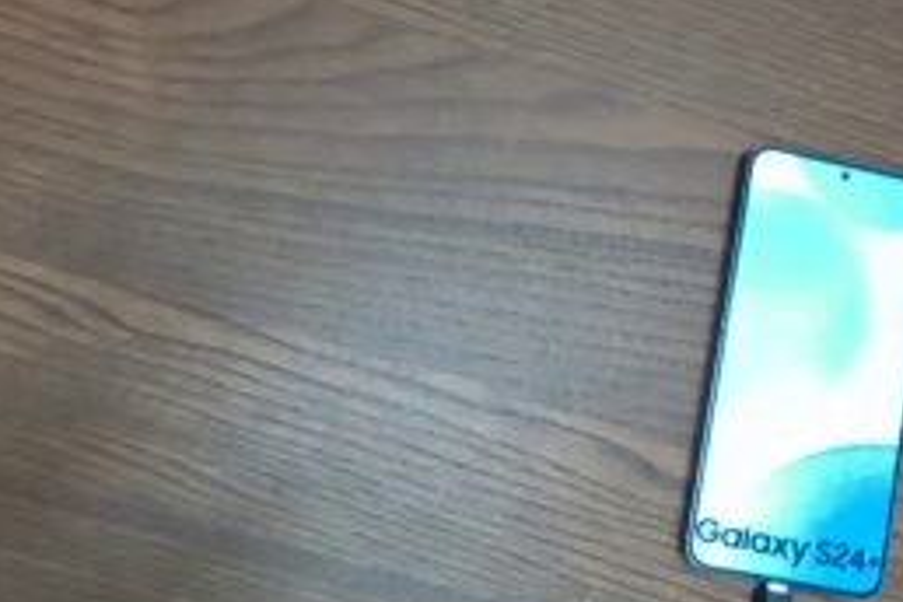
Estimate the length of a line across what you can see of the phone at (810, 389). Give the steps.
Physical span ≈ 15.6 cm
Opposite edges: (780, 580), (848, 162)
Span in the image = √((848 − 780)² + (580 − 162)²) = 423 px
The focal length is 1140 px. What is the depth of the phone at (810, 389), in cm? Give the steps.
Depth = focal length × physical span / span in the image = 1140 × 15.6 / 423 = 42.0 cm
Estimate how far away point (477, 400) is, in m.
0.409
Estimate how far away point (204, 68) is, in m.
0.407
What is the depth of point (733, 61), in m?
0.427
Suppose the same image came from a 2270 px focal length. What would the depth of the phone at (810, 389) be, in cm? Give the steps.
Depth = focal length × physical span / span in the image = 2270 × 15.6 / 423 = 83.7 cm
